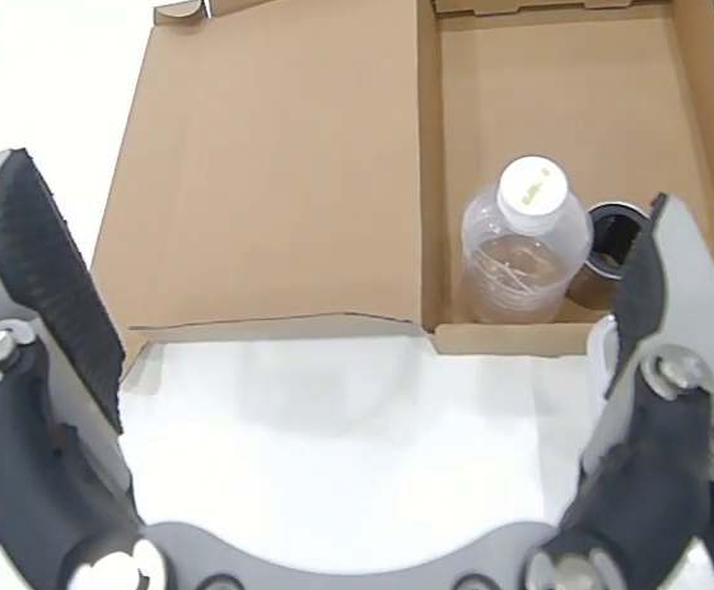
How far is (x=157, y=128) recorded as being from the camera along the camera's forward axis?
52.0 centimetres

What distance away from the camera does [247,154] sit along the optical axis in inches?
18.67

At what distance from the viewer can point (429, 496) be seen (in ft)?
1.368

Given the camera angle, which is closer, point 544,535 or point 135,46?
point 544,535

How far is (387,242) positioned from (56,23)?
0.457 m

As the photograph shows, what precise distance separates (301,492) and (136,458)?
0.122 meters

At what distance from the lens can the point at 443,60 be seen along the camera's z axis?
19.78 inches

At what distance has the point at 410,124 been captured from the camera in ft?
1.378

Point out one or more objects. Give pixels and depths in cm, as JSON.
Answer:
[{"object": "bottle", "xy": [523, 247], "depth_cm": 29.6}]

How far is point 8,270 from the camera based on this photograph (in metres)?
0.093

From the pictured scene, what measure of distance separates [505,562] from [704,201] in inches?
17.48

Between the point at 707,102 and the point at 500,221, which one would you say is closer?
the point at 500,221

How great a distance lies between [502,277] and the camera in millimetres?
321

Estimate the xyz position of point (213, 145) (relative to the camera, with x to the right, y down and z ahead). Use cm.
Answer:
(-11.9, -12.1, 49.2)

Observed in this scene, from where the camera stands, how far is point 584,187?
0.451 meters

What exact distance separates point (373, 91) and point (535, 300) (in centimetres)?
20.5

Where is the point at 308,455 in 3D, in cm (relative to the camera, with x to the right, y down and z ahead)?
(-3.2, 10.6, 43.8)

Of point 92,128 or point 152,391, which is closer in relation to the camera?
point 152,391
